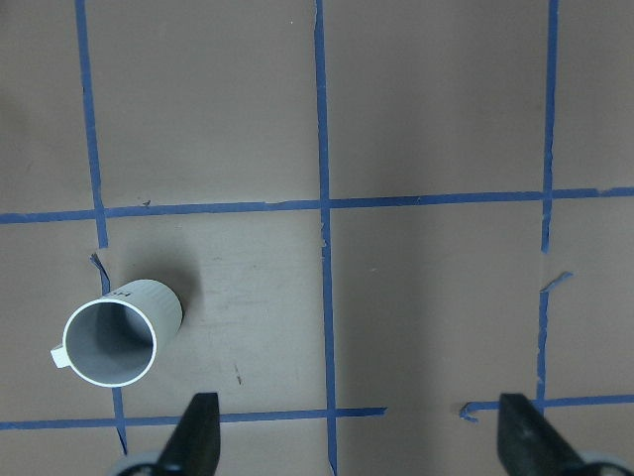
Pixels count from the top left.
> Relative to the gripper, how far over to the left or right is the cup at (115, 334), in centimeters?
23.0 to the left
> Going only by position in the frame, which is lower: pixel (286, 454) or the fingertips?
pixel (286, 454)
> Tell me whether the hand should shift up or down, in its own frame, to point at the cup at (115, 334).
down
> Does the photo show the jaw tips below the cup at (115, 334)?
yes
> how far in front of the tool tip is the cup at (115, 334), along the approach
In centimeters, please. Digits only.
31.4
